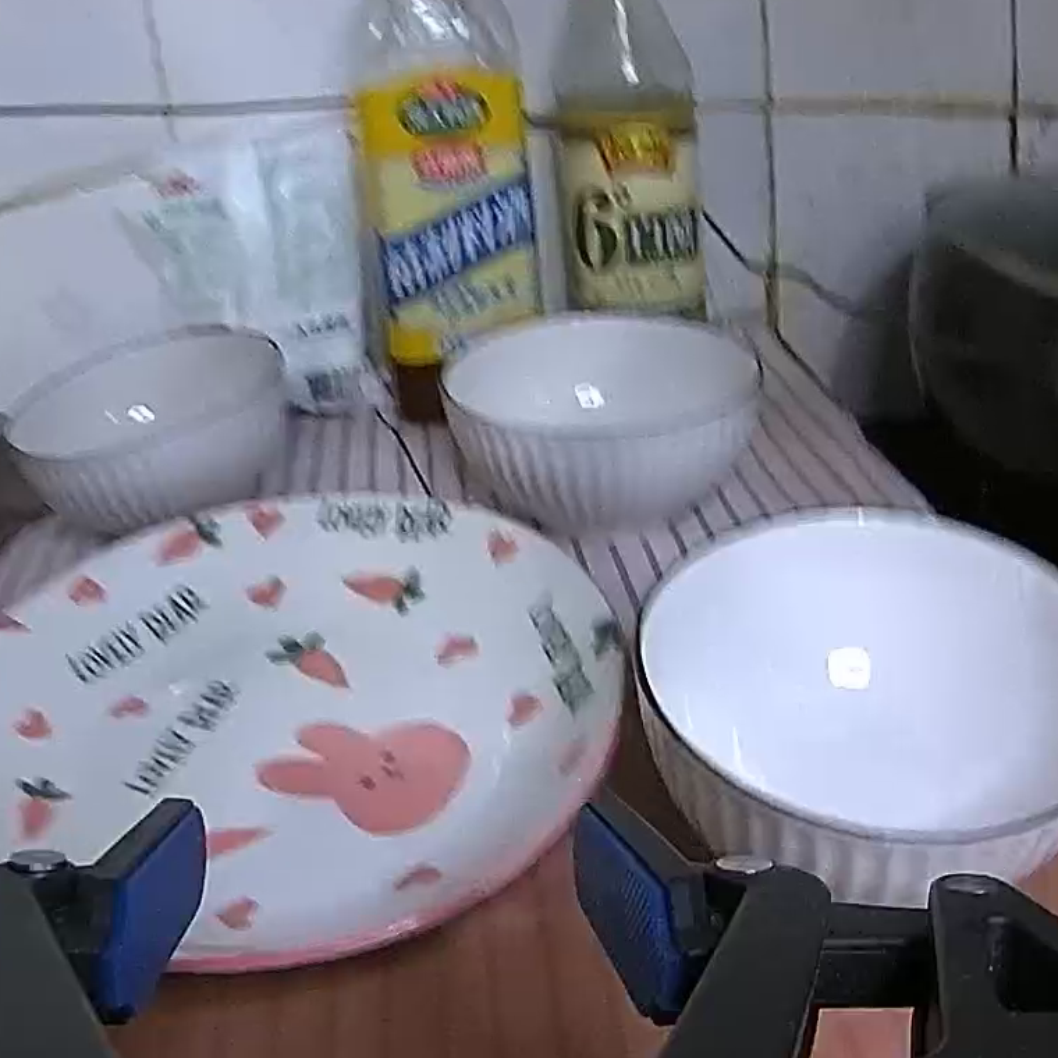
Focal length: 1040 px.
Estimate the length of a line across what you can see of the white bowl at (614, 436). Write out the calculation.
Physical size ≈ 10.8 cm
Edges: (448, 423), (755, 423)
Apparent size = 755 − 448 = 307 px
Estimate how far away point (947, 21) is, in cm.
43.3
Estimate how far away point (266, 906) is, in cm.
24.8
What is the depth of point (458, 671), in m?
0.316
